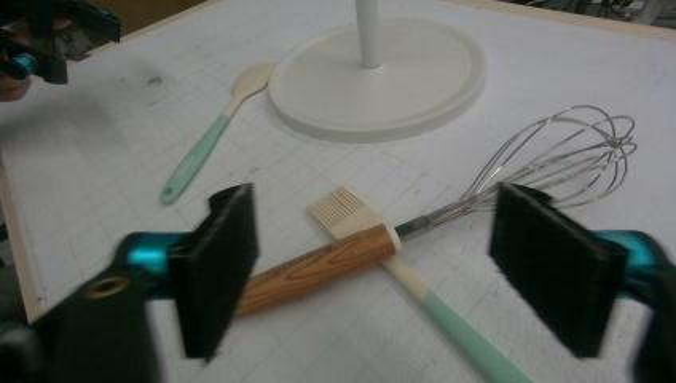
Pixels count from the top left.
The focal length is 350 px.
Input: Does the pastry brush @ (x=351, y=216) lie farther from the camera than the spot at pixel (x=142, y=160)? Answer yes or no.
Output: No.
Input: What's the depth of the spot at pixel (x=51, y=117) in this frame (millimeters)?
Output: Approximately 393 mm.
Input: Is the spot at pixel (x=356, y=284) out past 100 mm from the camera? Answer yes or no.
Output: Yes.
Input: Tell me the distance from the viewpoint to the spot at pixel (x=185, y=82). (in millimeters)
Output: Roughly 400 mm from the viewpoint.
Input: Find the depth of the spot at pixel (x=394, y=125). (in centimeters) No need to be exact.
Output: Somewhere near 27 cm.
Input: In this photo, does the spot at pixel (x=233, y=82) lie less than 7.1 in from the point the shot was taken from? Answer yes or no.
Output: No.
